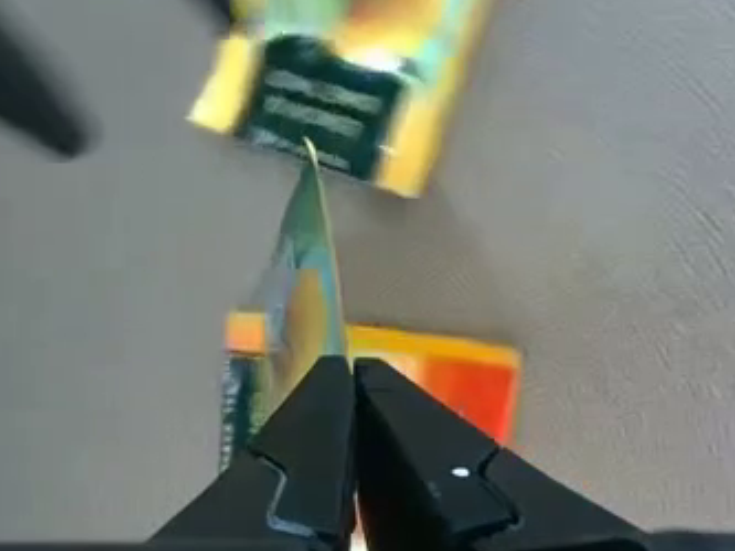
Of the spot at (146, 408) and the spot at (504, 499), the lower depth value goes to the spot at (504, 499).
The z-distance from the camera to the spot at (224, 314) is 19.4 cm.
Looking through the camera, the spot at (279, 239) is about 18.8 cm away.
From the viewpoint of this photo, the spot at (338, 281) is 18.2 cm away.
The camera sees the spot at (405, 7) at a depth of 17.5 cm.
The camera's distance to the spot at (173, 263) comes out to 20.0 cm.
